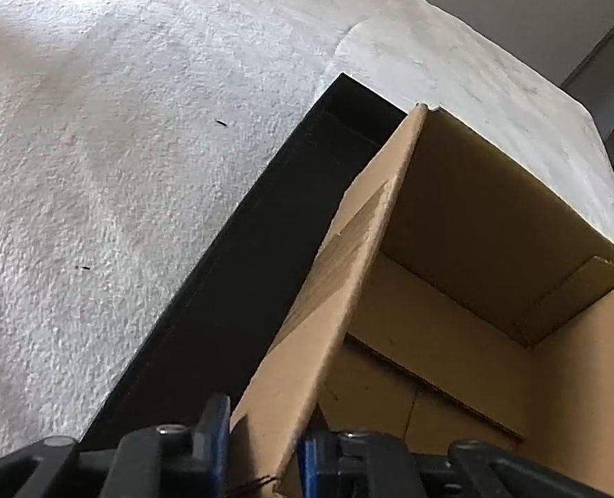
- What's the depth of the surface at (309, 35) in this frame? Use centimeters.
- 45.5 centimeters.
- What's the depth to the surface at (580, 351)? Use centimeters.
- 24.0 centimeters.
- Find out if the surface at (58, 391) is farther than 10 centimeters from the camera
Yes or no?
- Yes.
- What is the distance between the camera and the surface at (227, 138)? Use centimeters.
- 30.8 centimeters.
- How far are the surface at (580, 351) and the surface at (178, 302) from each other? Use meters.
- 0.203 meters.
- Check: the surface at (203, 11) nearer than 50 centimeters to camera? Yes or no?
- Yes.
